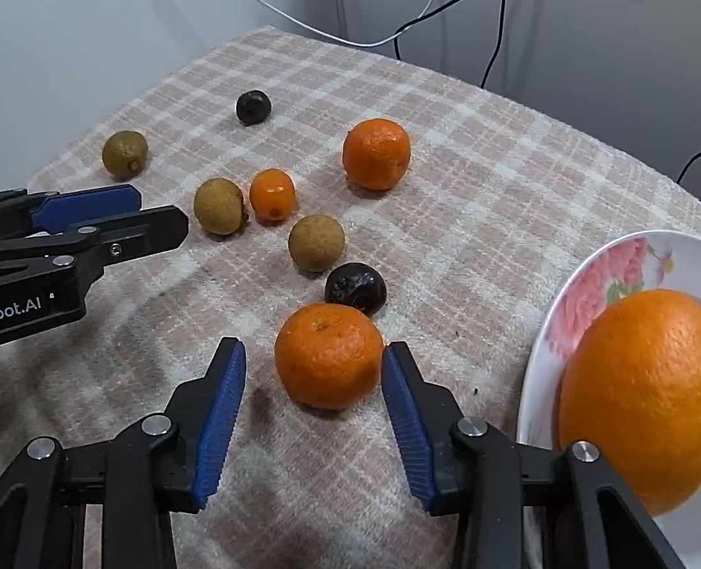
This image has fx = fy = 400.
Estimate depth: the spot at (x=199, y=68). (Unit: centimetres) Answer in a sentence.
The distance from the camera to the spot at (x=199, y=68) is 31.0 centimetres.

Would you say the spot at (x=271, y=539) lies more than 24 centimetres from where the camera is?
no

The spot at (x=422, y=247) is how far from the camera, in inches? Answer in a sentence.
The z-distance from the camera to the spot at (x=422, y=247) is 7.3 inches.

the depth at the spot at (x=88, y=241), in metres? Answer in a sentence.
In this image, the depth of the spot at (x=88, y=241) is roughly 0.111 metres.

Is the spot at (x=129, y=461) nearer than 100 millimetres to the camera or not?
yes

